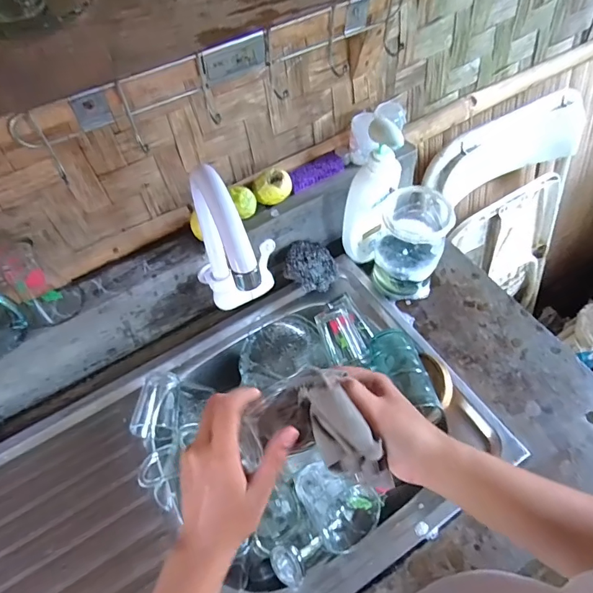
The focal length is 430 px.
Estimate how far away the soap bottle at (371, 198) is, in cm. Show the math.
Endpoints: (394, 123), (351, 258)
Physical size ≈ 21.3 cm
Size in pixels = sqrt((394 - 351)^2 + (258 - 123)^2) = 142 px
Distance from the camera = focal length * physical size / size in pixels = 430 * 21.3 / 142 = 64.5 cm
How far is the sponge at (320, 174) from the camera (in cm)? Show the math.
Endpoints: (291, 183), (343, 158)
Physical size ≈ 9.2 cm
Size in pixels = sqrt((343 - 291)^2 + (183 - 158)^2) = 58 px
Distance from the camera = focal length * physical size / size in pixels = 430 * 9.2 / 58 = 68.2 cm
